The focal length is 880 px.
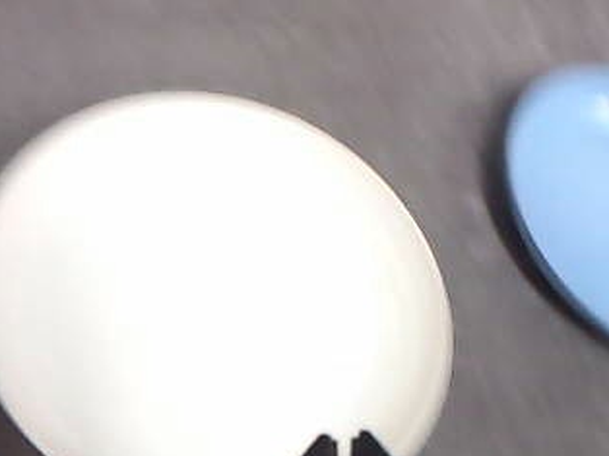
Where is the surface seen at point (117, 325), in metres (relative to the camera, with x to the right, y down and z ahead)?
(-0.078, 0.041, 0.371)

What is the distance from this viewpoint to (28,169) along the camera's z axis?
14.52 inches

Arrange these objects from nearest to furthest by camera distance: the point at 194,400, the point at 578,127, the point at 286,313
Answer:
the point at 194,400
the point at 286,313
the point at 578,127

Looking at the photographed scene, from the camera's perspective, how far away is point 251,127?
1.393ft

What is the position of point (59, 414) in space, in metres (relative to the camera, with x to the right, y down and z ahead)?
(-0.093, 0.071, 0.337)

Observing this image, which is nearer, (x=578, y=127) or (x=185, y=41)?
(x=185, y=41)

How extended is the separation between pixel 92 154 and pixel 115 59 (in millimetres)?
73

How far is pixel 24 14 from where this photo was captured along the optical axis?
1.440 ft

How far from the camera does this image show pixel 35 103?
0.416m

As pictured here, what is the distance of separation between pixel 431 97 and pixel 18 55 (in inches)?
8.79

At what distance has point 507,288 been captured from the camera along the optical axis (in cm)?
45.3

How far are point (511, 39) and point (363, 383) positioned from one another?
27.5 cm

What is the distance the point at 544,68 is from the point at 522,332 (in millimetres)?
198

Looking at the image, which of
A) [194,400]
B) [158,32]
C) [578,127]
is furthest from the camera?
[578,127]

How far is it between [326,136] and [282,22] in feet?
0.319

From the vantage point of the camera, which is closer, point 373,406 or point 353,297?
point 373,406

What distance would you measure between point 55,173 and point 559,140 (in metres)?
0.288

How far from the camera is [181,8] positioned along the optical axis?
0.477 m

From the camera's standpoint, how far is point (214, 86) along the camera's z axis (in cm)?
45.8

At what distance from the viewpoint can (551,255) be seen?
0.463 metres

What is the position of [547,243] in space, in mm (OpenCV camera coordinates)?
(131, 8, 467)

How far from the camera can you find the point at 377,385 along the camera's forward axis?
0.391m

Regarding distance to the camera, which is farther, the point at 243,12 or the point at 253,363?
the point at 243,12
